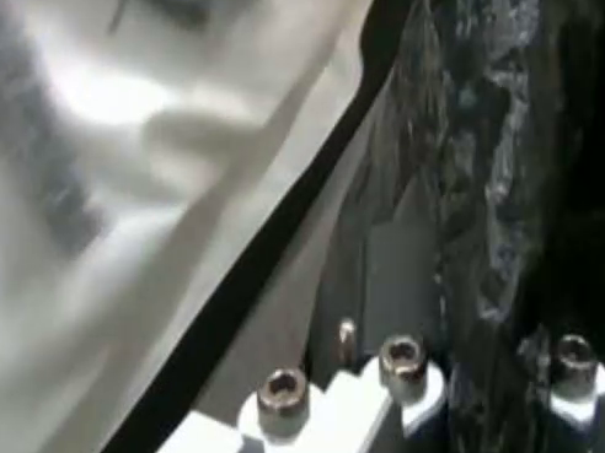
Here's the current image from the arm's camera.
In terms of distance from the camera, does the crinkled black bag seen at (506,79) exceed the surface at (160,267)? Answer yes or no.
No.

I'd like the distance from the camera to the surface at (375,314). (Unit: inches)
4.1 in.

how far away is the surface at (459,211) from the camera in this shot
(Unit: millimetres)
98 mm.

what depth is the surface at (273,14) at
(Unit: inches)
9.2 in.

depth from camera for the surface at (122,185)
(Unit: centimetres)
18.3 cm.

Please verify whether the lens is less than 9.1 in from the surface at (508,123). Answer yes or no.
Yes.

